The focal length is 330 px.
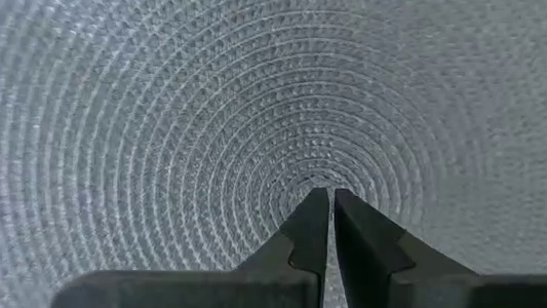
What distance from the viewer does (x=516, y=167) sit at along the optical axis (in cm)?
14.2

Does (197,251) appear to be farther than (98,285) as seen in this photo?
Yes

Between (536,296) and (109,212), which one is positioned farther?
(109,212)

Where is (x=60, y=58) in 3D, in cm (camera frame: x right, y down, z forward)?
(-8.5, -3.8, 13.7)

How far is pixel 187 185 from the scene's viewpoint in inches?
5.89

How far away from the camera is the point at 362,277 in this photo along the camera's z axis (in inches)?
2.78

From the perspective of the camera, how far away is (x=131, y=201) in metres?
0.149

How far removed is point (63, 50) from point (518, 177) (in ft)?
0.663

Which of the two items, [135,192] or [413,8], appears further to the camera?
[135,192]

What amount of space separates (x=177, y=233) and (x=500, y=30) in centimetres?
16.5

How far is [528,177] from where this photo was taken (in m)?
0.143

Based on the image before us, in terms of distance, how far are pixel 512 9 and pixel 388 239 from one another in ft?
0.410

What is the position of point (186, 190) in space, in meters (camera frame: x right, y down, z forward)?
(-0.038, 0.016, 0.150)

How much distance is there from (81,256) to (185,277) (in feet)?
0.463

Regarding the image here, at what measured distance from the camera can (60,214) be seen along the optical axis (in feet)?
0.488

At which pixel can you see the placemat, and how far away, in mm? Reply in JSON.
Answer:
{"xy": [172, 91], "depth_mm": 141}

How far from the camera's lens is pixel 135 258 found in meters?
0.153

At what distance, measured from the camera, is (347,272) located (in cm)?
8.4
